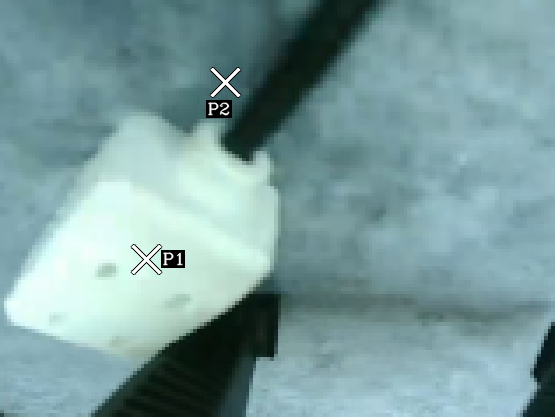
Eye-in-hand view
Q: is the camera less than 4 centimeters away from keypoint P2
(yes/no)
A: no
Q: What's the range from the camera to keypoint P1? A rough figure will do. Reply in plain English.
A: In this image, the depth of keypoint P1 is roughly 7 centimeters.
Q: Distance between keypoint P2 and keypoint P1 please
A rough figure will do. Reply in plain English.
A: The distance separating keypoint P2 and keypoint P1 is roughly 3 centimeters.
